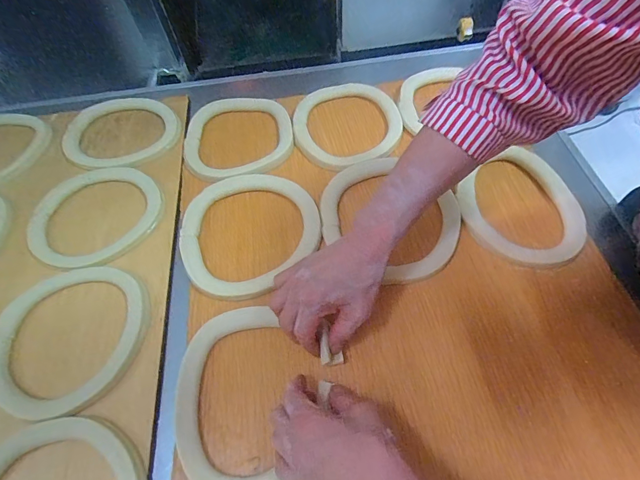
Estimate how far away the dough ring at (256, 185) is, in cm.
46.3
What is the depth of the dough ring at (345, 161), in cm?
55.9
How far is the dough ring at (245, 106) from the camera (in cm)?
55.5
